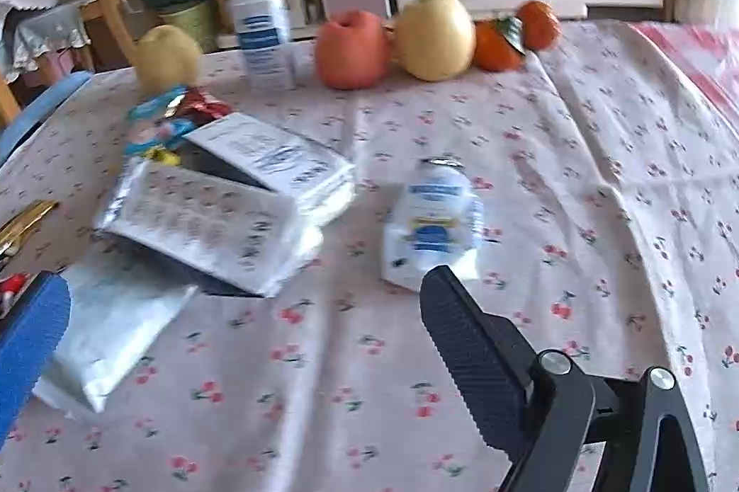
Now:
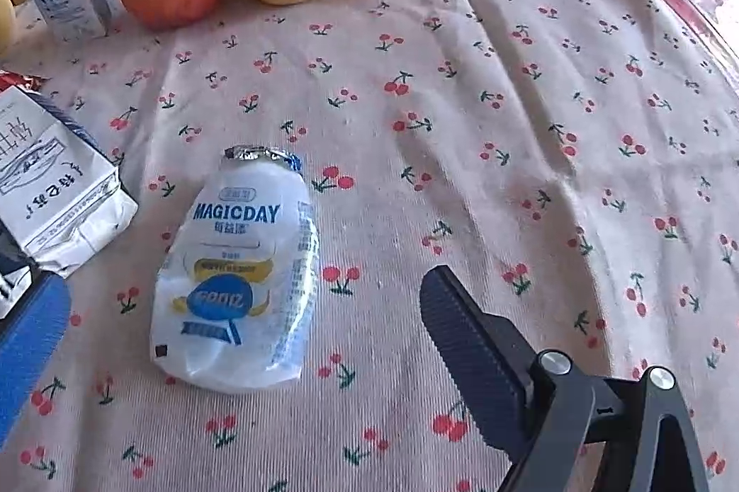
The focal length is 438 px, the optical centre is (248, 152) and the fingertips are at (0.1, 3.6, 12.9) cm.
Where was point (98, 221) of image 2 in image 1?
[337, 199]
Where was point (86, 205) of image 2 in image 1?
[332, 186]
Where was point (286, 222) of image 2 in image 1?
[465, 197]
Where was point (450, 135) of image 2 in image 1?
[546, 162]
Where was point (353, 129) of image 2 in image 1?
[488, 158]
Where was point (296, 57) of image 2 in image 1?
[446, 115]
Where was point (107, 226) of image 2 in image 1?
[341, 203]
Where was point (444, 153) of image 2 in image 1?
[543, 171]
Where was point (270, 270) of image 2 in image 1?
[457, 223]
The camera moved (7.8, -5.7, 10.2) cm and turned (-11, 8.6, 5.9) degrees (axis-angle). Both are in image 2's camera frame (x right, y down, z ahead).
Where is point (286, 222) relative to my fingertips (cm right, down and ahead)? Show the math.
Same point in image 1: (465, 197)
Lens distortion: noticeable, but triangulation still works here
Without the rotation = (465, 197) rotated by (11, -8.6, -5.9) degrees = (388, 94)
Disparity in y = 94 − 222 = -128 px
Pixels from centre = 94 − 152 = -58 px
Depth = (focal length × move down − pixels from centre × move ahead) / disparity = (438 × (-5.7) − (-58) × 10.2) / (-128) = (-2496.6 − (-591.6)) / (-128) = -1905 / (-128) = 14.9 cm
Right of the camera = (x − centre x) × depth / focal length = (286 − 248) × 14.9 / 438 = 1.3 cm
Down from the camera = (y − centre y) × depth / focal length = (222 − 152) × 14.9 / 438 = 2.4 cm
Offset = (right, down, depth) − fingertips = (1.3, 2.4, 14.9) − (0.1, 3.6, 12.9) = (1.2, -1.2, 2.0) cm
If I closed now, would that point be between the fingertips? no
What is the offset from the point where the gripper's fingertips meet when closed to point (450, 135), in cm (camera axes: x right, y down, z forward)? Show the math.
Same point in image 1: (546, 162)
Lens distortion: noticeable, but triangulation still works here
Without the rotation = (546, 162) rotated by (11, -8.6, -5.9) degrees = (458, 54)
Disparity in y = 54 − 135 = -81 px
Pixels from centre = 54 − 152 = -98 px
Depth = (focal length × move down − pixels from centre × move ahead) / disparity = (438 × (-5.7) − (-98) × 10.2) / (-81) = (-2496.6 − (-999.6)) / (-81) = -1497 / (-81) = 18.5 cm
Right of the camera ≈ 9.2 cm
Down from the camera ≈ -0.8 cm
Offset = (right, down, depth) − fingertips = (9.2, -0.8, 18.5) − (0.1, 3.6, 12.9) = (9.1, -4.4, 5.6) cm
If I closed now, would that point be between the fingertips? no
